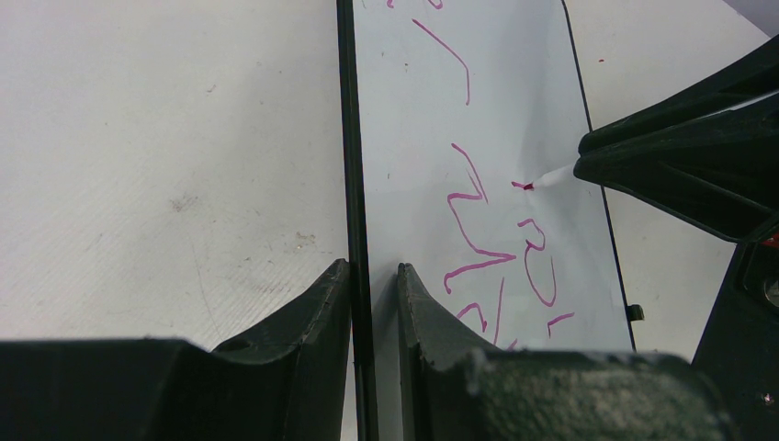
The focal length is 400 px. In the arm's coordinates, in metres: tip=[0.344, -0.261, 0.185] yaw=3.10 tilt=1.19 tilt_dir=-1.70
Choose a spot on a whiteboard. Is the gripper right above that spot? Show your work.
Whiteboard: pixel (474, 115)
Going straight down, the gripper lands at: (373, 270)
Error right in the picture ≈ 0.057 m
Error up in the picture ≈ 0.090 m
Picture right, in the arm's axes = (cos(yaw), sin(yaw)) = (cos(3.10), sin(3.10)) = (-0.999, 0.042)
Picture up, in the arm's axes = (-sin(yaw), cos(yaw)) = (-0.042, -0.999)
Move = error right × picture right + error up × picture up = 0.057 × (-0.999, 0.042) + 0.090 × (-0.042, -0.999) = (-0.061, -0.088) m
Goal = tip + move = (0.344, -0.261) + (-0.061, -0.088) = (0.283, -0.349) m
Length of the move = √((-0.061)² + (-0.088)²) = 0.107 m
Lined up (within 0.02 m)? 0.107 ≥ 0.02, so no
